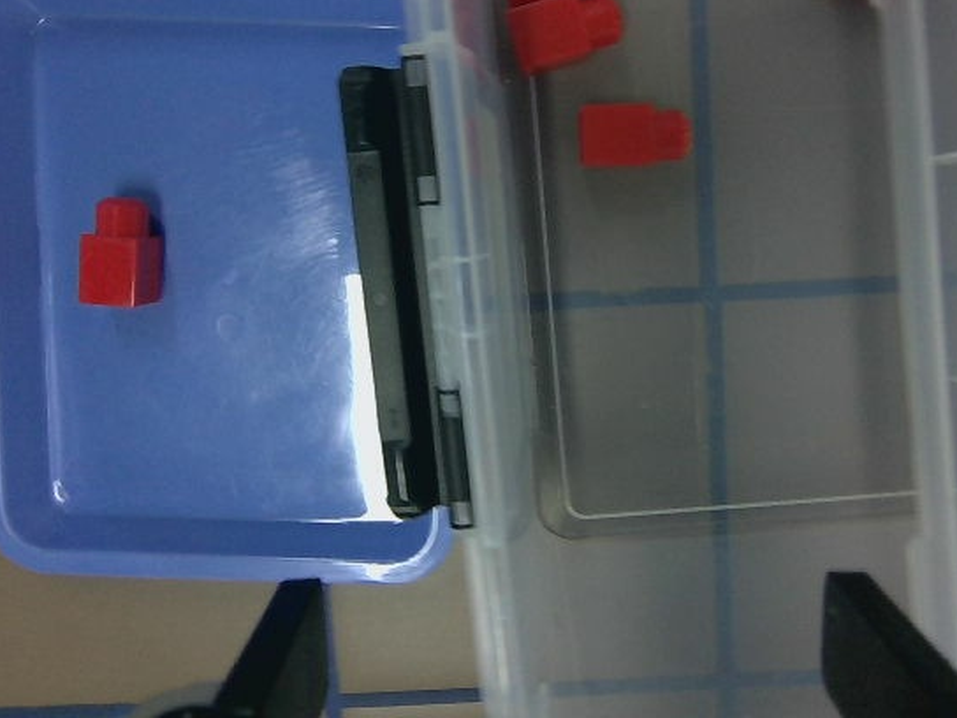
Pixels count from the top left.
1. After a 60cm push forward along its pointing axis, is the end effector still shy of the red block near x=120, y=256? True or false?
false
2. From the wrist camera view, how far is the blue tray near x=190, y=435 from the fingertips? In centimeters, please. Number only.
37.1
3. What's the left-right separation from the fingertips to the red block near x=120, y=256? In centimeters, please.
left 21.8
